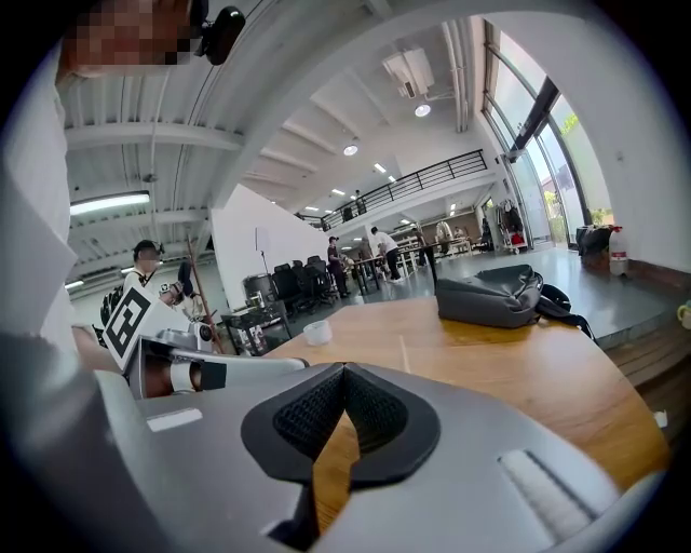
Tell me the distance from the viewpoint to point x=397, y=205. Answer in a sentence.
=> Along the camera's viewing axis, point x=397, y=205 is 5.331 metres out.
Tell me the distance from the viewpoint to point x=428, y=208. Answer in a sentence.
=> Along the camera's viewing axis, point x=428, y=208 is 5.223 metres out.
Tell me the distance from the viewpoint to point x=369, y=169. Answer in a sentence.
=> Along the camera's viewing axis, point x=369, y=169 is 5.152 metres out.
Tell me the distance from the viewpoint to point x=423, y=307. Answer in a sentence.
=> Along the camera's viewing axis, point x=423, y=307 is 0.670 metres out.
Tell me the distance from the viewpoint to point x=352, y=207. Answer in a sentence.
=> Along the camera's viewing axis, point x=352, y=207 is 6.303 metres out.
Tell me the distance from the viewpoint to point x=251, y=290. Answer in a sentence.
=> Along the camera's viewing axis, point x=251, y=290 is 2.684 metres out.
